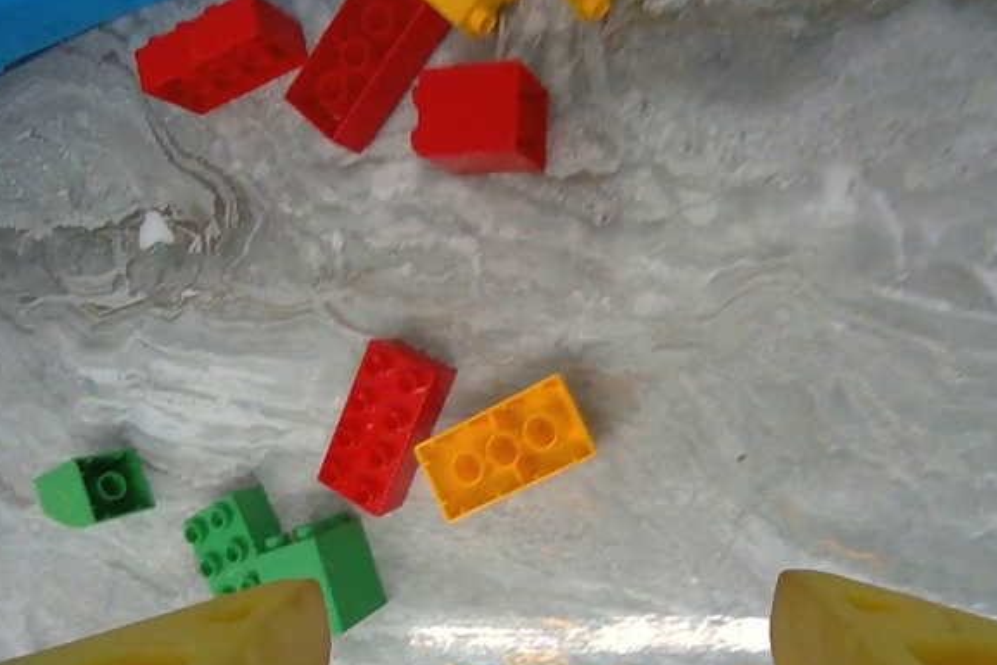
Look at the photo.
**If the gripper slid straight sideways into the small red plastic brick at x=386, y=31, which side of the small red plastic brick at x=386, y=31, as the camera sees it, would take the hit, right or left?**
right

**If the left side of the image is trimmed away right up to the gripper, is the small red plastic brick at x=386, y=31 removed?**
yes

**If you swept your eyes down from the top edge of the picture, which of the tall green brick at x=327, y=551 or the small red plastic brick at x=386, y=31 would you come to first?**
the small red plastic brick

